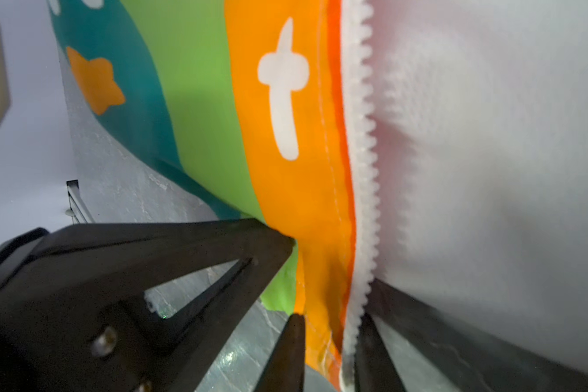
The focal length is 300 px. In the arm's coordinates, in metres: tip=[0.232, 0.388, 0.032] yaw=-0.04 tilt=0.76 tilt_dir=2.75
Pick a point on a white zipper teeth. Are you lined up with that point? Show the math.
White zipper teeth: pixel (360, 286)
Going straight down, the gripper lands at: (332, 323)
Gap right in the image ≈ 0.009 m
Gap up in the image ≈ 0.017 m
Image right, in the arm's axes = (cos(yaw), sin(yaw)) = (cos(-0.04), sin(-0.04)) = (0.999, -0.040)
Image up, in the arm's axes = (-sin(yaw), cos(yaw)) = (0.040, 0.999)
Move = gap right × image right + gap up × image up = 0.009 × (0.999, -0.040) + 0.017 × (0.040, 0.999) = (0.010, 0.017) m
New position = tip + move = (0.232, 0.388) + (0.010, 0.017) = (0.242, 0.405) m
Distance to move = √(0.010² + 0.017²) = 0.01972 m
Lined up (within 0.02 m)? 0.01972 < 0.02, so yes
